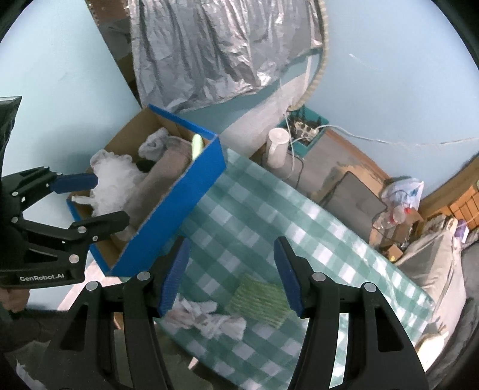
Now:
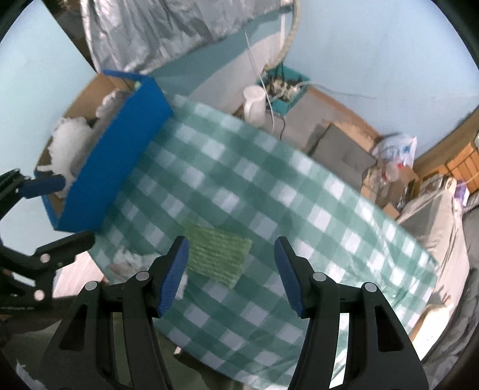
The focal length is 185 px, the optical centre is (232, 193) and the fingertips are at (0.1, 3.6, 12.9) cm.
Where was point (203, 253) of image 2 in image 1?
[258, 303]
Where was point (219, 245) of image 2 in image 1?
[272, 297]
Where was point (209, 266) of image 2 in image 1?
[262, 312]
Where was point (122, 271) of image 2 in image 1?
[179, 316]
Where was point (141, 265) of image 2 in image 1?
[199, 312]
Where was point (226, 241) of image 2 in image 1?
[278, 293]
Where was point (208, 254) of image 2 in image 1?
[262, 303]
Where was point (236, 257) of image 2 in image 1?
[284, 305]
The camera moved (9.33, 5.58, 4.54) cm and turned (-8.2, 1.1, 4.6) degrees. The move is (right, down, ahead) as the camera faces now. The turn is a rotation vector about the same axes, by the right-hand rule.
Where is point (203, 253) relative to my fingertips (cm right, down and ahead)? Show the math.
Same point in image 1: (258, 303)
Lens distortion: too large to triangulate
Estimated depth ≈ 25.4 cm
Right of the camera ≈ -4.2 cm
Down from the camera ≈ 8.5 cm
From the fingertips = (right, down, depth) − fingertips = (-4.2, 8.5, 25.4) − (0.1, 3.6, 12.9) = (-4.3, 4.9, 12.5) cm
Would the fingertips close on that exact spot? no
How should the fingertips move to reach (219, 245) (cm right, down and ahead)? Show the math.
Same point in image 1: (272, 297)
Lens distortion: too large to triangulate
Estimated depth ≈ 25.3 cm
Right of the camera ≈ -1.8 cm
Down from the camera ≈ 7.3 cm
From the fingertips = (right, down, depth) − fingertips = (-1.8, 7.3, 25.3) − (0.1, 3.6, 12.9) = (-1.9, 3.7, 12.4) cm
Would the fingertips close on that exact spot? no
